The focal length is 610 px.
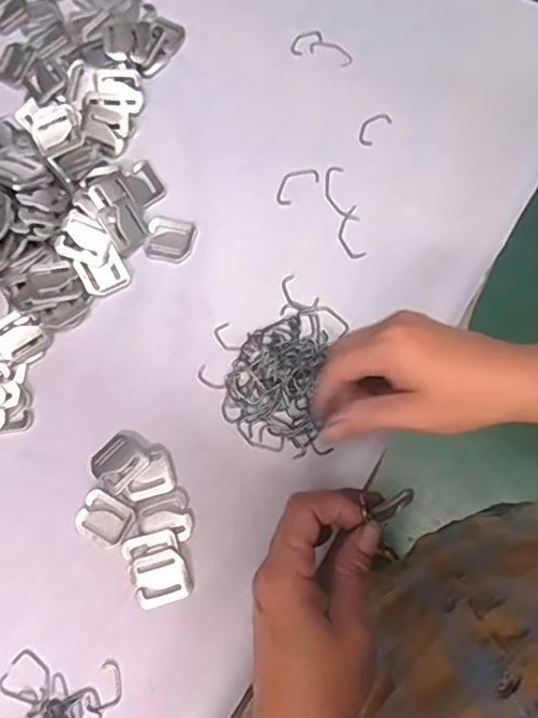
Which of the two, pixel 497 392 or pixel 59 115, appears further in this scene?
pixel 59 115

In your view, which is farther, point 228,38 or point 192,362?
point 228,38

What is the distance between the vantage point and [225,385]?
1.511 ft

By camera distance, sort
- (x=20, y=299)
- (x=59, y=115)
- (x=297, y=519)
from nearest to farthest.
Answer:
(x=297, y=519)
(x=20, y=299)
(x=59, y=115)

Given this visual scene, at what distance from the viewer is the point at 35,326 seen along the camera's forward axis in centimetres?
47.2

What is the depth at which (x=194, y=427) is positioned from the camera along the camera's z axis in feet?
1.499

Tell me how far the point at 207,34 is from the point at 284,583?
0.480 meters

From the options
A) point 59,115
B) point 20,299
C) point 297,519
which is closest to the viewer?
point 297,519

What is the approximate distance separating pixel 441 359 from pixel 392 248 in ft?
0.603

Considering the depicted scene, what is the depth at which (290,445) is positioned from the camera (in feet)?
1.465

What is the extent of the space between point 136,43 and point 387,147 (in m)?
0.232

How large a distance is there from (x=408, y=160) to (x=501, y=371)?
0.839 feet

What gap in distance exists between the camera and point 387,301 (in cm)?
47.3

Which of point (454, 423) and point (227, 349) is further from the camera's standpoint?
point (227, 349)

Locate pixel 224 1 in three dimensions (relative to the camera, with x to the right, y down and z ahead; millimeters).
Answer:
(-41, -326, 558)

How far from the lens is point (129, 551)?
42.9cm

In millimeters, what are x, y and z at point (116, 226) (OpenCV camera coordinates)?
(-120, -104, 481)

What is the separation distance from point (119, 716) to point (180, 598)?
84 mm

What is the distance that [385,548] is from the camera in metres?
1.144

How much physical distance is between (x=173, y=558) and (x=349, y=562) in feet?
0.531

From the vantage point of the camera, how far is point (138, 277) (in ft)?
1.597

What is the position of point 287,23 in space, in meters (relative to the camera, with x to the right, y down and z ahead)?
(0.017, -0.302, 0.549)

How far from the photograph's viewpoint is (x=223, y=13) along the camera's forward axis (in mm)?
555
